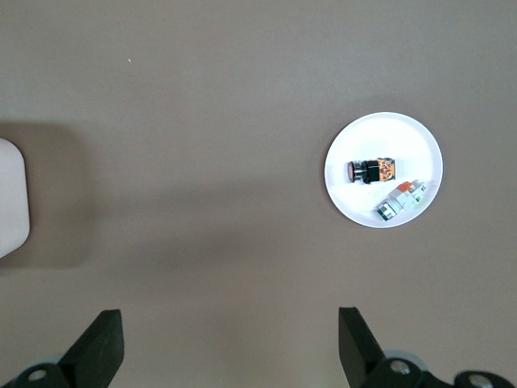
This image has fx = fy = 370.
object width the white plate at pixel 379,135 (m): 0.19
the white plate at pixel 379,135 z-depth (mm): 583
